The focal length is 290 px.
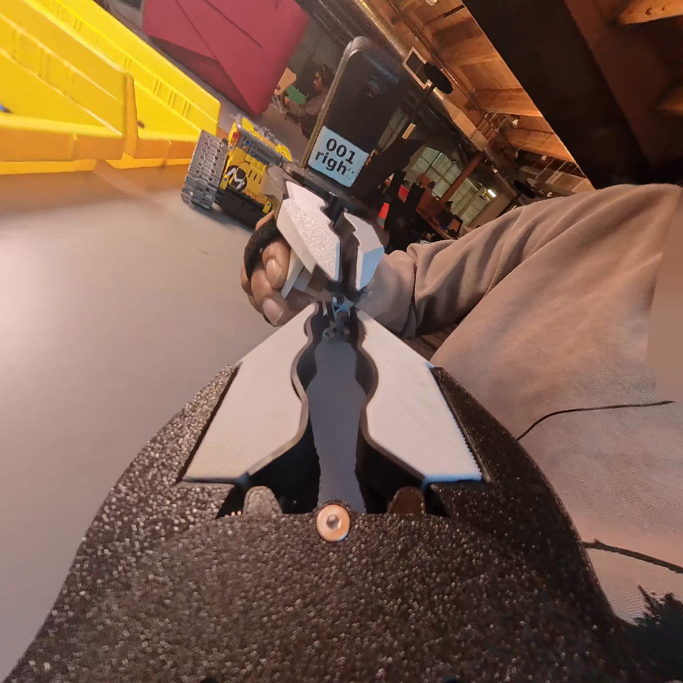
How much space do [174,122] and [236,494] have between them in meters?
0.61

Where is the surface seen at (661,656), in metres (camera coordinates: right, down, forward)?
(0.154, 0.151, 0.138)

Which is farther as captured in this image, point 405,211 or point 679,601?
point 405,211

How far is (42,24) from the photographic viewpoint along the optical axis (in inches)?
10.25

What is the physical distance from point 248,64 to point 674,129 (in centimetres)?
526.1

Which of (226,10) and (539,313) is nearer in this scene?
(539,313)

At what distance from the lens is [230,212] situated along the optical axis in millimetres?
428

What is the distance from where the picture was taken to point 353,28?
15.555 ft

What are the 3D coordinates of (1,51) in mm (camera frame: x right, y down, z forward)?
(-318, -271, 268)

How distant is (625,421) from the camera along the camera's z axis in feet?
0.60

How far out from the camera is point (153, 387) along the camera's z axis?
19.1 cm

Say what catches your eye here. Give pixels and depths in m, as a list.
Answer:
- yellow tracked toy vehicle [236, 173]: 0.396 m
- small dark toy-brick assembly [335, 325]: 0.134 m

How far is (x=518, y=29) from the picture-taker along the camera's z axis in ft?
9.47

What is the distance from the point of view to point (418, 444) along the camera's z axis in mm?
71

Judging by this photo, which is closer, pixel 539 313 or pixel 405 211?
pixel 539 313

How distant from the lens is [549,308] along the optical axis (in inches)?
10.13

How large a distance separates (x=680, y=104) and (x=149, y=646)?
5.34 metres

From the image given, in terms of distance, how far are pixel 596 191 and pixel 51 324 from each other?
49.0cm
